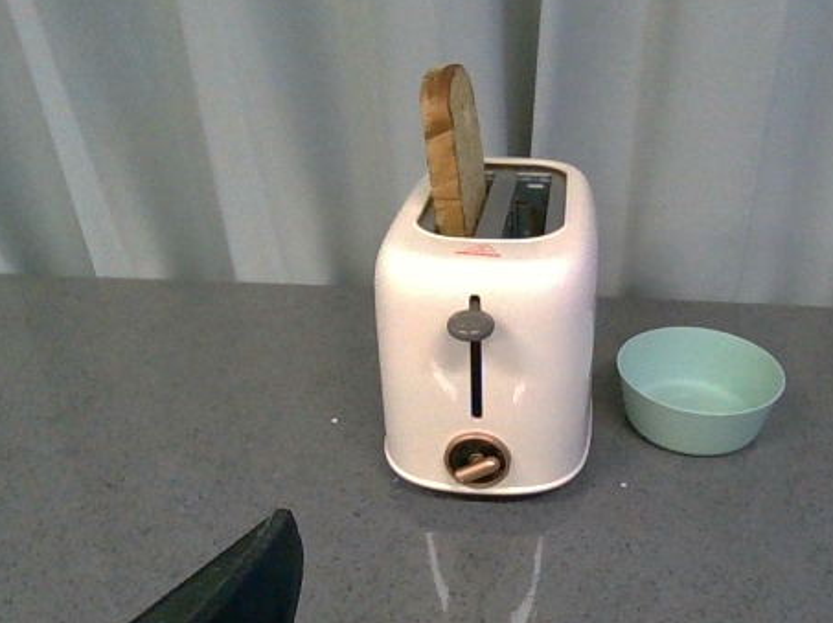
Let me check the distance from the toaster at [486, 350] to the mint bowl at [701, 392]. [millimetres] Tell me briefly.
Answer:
That's roughly 245 mm.
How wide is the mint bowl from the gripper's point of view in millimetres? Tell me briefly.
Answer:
It measures about 113 mm.
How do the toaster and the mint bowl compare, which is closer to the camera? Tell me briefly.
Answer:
The toaster is closest.
